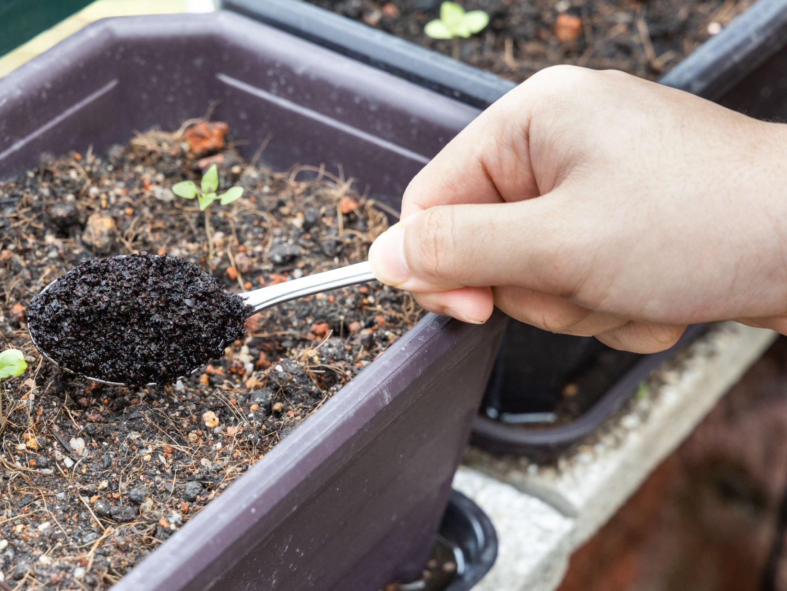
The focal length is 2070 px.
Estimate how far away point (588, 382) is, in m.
0.750
